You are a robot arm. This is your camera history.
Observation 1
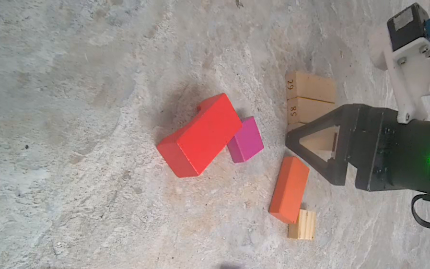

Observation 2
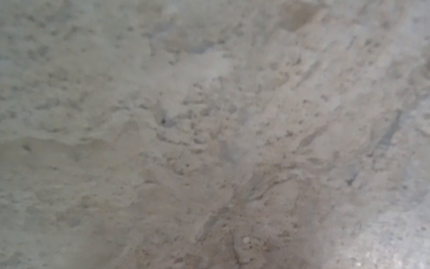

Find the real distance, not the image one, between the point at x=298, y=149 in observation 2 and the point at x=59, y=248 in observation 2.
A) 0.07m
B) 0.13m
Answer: A
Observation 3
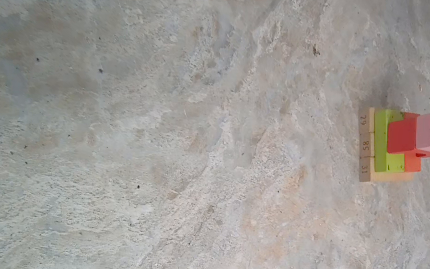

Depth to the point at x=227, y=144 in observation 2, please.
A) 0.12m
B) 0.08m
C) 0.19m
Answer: B
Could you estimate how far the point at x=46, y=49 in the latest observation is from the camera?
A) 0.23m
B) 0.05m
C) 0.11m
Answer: A
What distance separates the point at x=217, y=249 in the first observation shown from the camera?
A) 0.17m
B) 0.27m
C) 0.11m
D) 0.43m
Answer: B
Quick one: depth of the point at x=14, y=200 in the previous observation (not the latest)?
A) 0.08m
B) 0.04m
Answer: A
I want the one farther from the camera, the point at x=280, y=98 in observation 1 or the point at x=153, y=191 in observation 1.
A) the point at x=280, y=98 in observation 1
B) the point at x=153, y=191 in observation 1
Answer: A
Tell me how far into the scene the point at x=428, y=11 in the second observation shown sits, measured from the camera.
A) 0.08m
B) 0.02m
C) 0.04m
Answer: A
